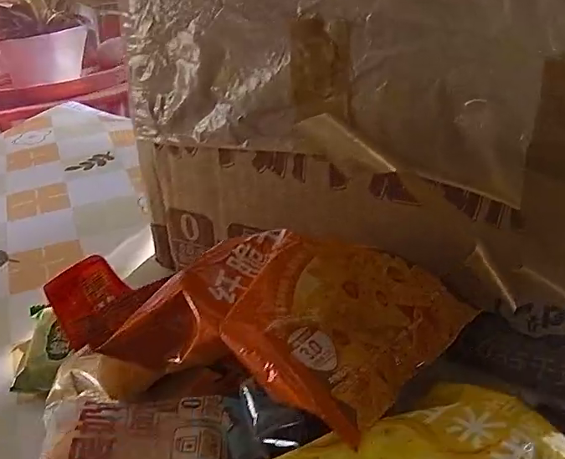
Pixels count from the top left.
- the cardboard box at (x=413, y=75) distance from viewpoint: 25.5 cm
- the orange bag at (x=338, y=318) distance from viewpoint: 22.8 cm
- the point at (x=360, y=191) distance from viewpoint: 29.7 cm
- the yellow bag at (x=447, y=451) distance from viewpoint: 17.7 cm
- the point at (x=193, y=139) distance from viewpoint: 32.7 cm
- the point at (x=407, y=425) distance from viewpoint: 18.9 cm
